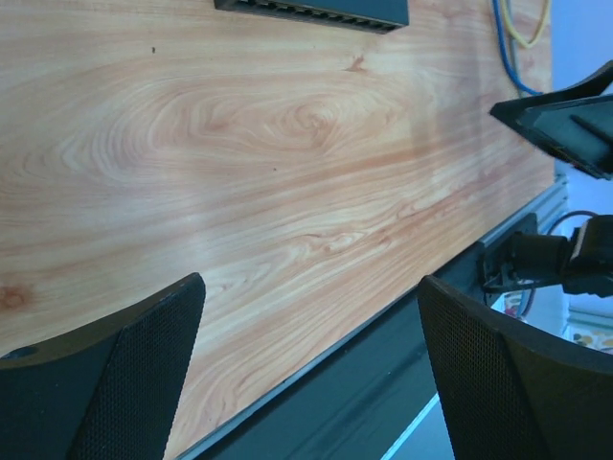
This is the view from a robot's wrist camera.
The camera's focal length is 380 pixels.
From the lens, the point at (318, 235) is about 27.1 cm away.
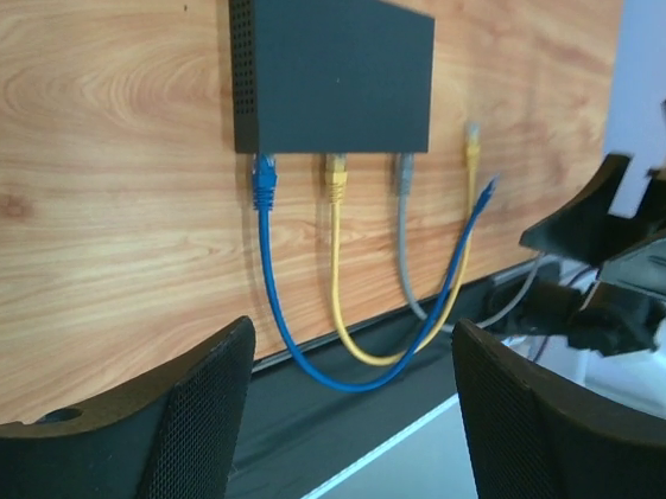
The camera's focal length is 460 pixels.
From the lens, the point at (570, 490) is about 6.5 cm away.
